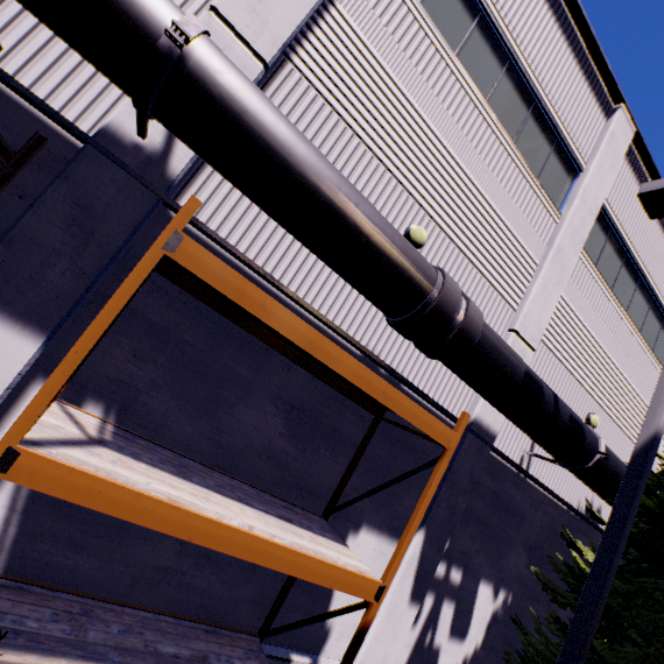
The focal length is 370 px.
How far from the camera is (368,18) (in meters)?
6.49

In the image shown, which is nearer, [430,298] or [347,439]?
[430,298]

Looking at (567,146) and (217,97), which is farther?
(567,146)

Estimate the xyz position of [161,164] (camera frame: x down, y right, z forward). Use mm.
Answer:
(-2172, -2214, 4948)

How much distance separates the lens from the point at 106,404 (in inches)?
196

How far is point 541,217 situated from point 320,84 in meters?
6.12

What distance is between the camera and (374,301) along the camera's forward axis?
5511 millimetres

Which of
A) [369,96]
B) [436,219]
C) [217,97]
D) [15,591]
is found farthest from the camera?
[436,219]

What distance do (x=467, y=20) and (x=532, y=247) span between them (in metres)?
5.01

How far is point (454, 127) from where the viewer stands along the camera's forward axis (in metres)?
7.53

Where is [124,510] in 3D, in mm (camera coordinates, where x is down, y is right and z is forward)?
(1617, -1872, 3412)

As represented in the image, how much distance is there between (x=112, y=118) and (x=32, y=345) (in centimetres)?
290

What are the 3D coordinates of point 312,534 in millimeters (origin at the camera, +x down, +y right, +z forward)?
(2854, -265, 5241)

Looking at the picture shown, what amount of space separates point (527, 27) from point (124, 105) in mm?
8879

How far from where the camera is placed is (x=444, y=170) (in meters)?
7.46

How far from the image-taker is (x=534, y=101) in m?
8.76

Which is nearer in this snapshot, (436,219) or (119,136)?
(119,136)

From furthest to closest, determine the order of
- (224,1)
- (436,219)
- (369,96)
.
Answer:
(436,219) → (369,96) → (224,1)

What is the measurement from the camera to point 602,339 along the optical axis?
34.7 feet

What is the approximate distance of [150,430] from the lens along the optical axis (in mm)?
5242

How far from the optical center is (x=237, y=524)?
159 inches

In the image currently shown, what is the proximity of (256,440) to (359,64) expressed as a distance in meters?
6.57

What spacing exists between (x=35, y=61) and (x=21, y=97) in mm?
489
